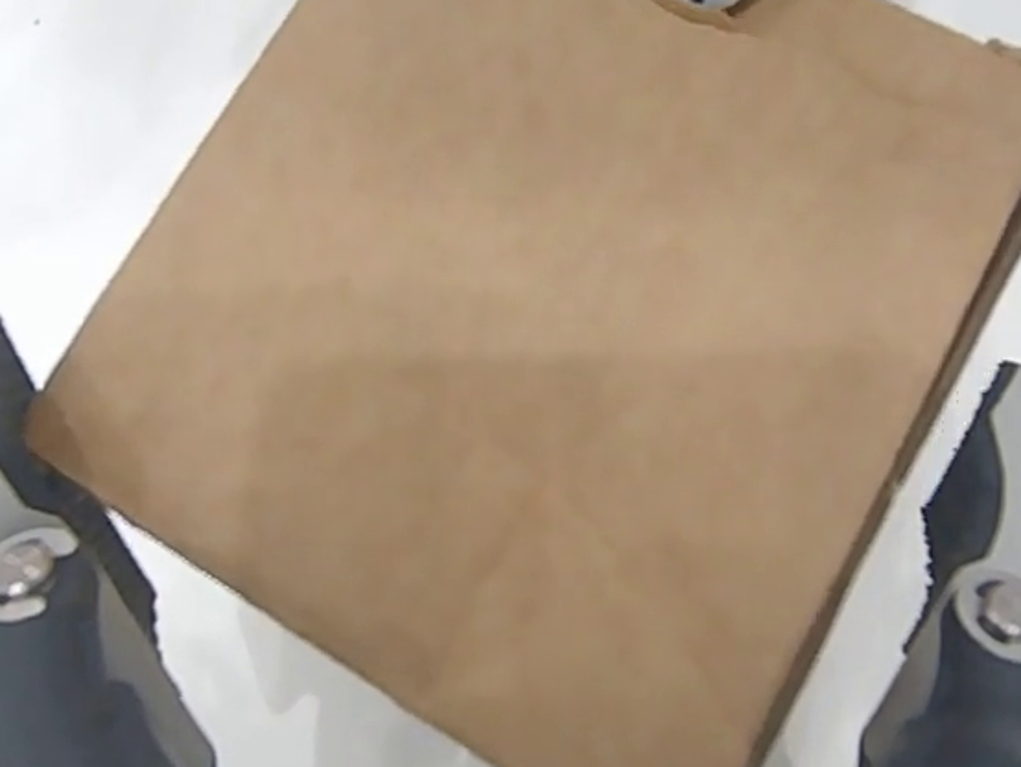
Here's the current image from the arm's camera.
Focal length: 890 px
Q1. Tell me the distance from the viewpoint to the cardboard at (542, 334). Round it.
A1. 9 centimetres.

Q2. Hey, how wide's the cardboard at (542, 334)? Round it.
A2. 8 centimetres.

